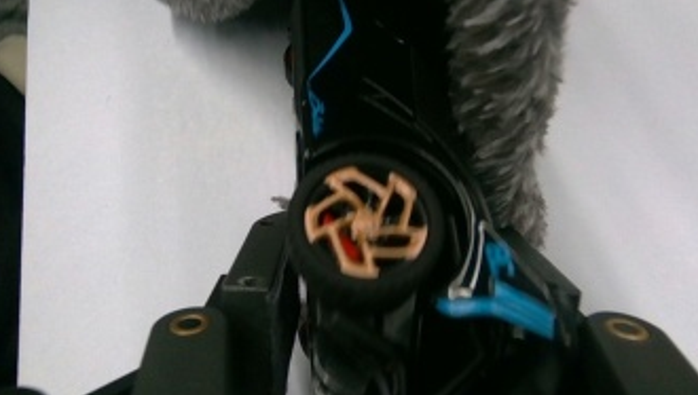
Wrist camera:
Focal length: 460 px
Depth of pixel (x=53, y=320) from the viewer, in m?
Approximately 0.12 meters.
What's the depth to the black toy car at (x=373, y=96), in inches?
Roughly 3 inches.
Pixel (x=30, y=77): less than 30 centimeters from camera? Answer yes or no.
Yes
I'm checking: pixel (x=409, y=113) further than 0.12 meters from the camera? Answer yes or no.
No
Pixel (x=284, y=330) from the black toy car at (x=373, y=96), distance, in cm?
About 4 centimeters apart.
